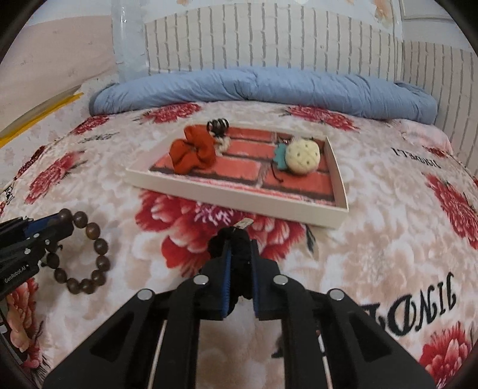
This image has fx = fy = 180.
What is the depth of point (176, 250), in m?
0.194
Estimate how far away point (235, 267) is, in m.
0.105
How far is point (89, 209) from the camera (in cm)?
23.8
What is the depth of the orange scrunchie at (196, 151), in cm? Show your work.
Real span: about 7.9 cm
Opposite edges: (169, 155), (214, 142)
Span in the image = sqrt((214 - 169)^2 + (155 - 142)^2) = 47 px
Distance = focal length * real span / span in the image = 180 * 7.9 / 47 = 30.3 cm
